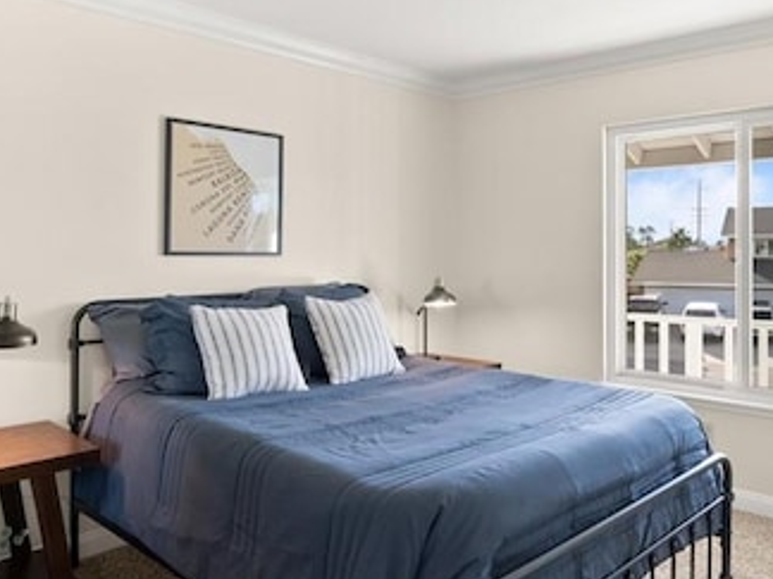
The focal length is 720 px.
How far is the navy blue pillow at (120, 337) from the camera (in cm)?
299.6
